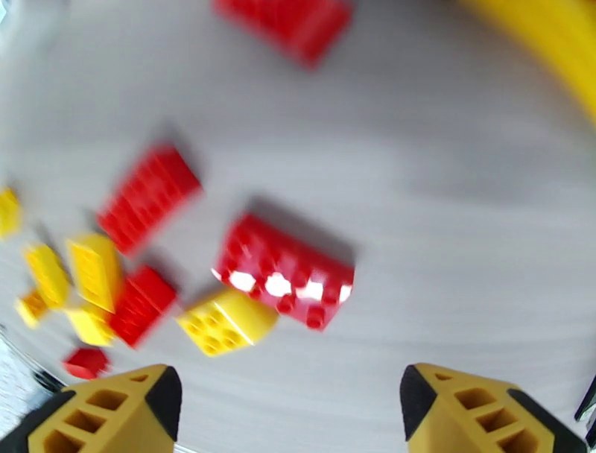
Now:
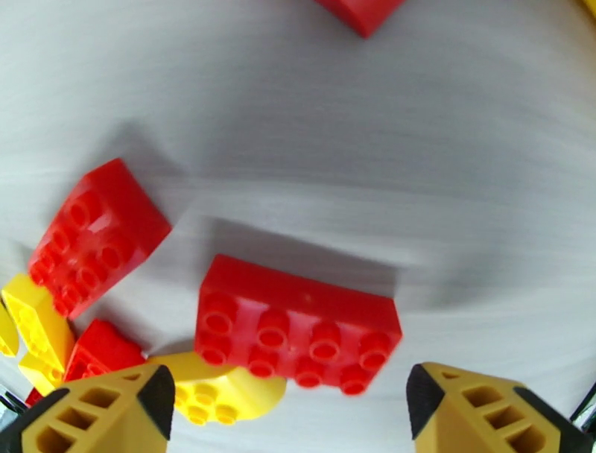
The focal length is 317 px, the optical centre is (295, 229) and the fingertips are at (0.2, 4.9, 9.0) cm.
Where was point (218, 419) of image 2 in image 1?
[226, 344]
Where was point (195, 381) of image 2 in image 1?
[211, 307]
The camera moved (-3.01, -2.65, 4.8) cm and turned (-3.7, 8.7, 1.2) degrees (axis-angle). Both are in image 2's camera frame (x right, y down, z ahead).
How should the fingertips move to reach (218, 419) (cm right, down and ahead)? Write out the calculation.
Match in image 1: (226, 344)
Lens distortion: too large to triangulate
Depth by eye ~ 11.3 cm
Right of the camera ~ -3.3 cm
Down from the camera ~ 8.1 cm
Offset = (right, down, depth) - fingertips = (-3.3, 8.1, 11.3) - (0.2, 4.9, 9.0) = (-3.5, 3.2, 2.3) cm
Between the fingers? no
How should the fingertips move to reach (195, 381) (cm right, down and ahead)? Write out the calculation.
Match in image 1: (211, 307)
Lens distortion: too large to triangulate
Depth by eye ~ 10.7 cm
Right of the camera ~ -3.9 cm
Down from the camera ~ 5.9 cm
Offset = (right, down, depth) - fingertips = (-3.9, 5.9, 10.7) - (0.2, 4.9, 9.0) = (-4.1, 1.0, 1.7) cm
Between the fingers? maybe
